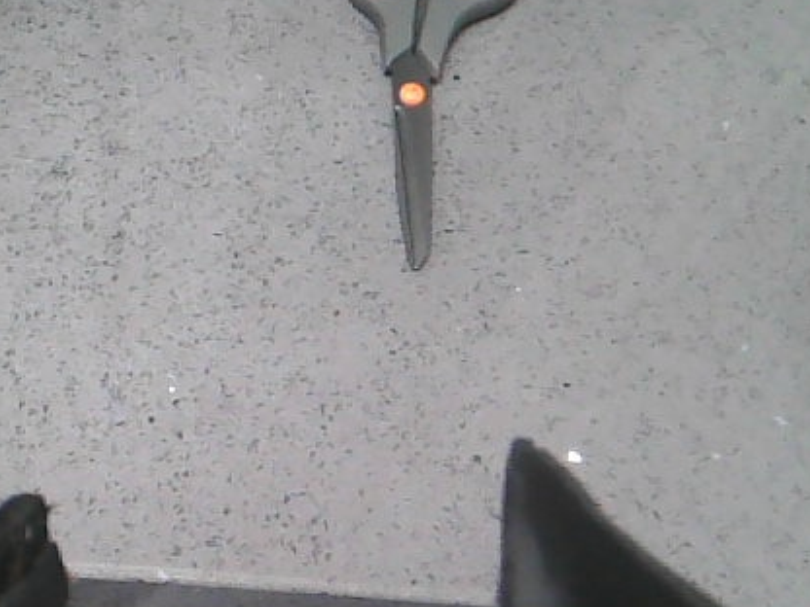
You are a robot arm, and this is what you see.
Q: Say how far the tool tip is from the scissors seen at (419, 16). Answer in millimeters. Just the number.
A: 334
